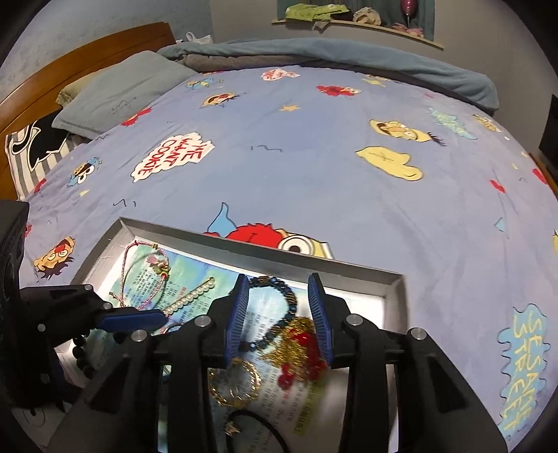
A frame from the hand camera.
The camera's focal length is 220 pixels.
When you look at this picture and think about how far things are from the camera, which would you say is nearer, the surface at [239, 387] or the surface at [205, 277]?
The surface at [239, 387].
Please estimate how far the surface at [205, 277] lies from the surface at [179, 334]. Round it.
0.11 m.
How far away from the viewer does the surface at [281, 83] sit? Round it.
0.57 m.
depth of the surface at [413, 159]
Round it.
0.26 m.
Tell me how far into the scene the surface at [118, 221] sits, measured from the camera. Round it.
0.21 m.
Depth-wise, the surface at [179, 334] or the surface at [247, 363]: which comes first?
The surface at [179, 334].
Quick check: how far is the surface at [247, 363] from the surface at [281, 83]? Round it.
0.72 m.
